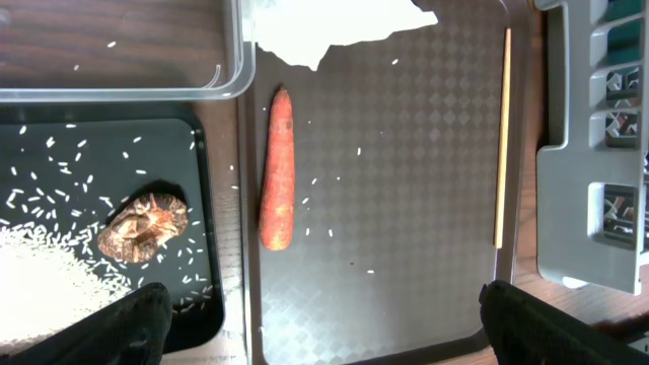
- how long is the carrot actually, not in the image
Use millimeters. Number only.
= 139
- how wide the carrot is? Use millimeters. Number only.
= 24
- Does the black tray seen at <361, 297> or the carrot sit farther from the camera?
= black tray
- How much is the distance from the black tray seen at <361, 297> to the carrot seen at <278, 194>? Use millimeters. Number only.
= 144
